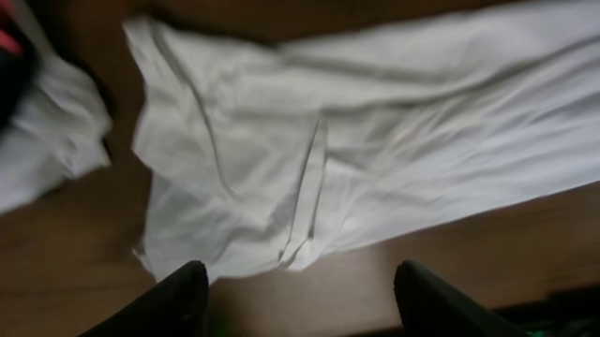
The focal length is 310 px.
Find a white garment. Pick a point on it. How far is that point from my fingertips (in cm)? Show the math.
Where the fingertips would meet: at (298, 276), depth ≈ 9.5 cm
White garment: at (328, 143), depth ≈ 28.8 cm
Forward = object depth − fingertip depth = 28.8 − 9.5 = 19.3 cm
Right of the fingertips ≈ 2.6 cm
Down from the fingertips ≈ -5.8 cm
Straight-line distance = √(forward² + right² + down²) = √(19.3² + 2.6² + (-5.8)²) = 20.3 cm
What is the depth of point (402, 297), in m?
0.090
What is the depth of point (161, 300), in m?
0.066
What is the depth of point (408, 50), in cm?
26.6
